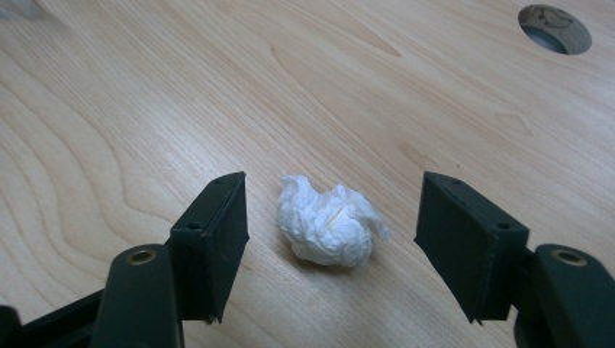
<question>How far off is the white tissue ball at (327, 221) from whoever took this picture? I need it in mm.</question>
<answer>roughly 110 millimetres</answer>
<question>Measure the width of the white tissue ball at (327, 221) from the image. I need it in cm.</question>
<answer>roughly 4.2 centimetres</answer>
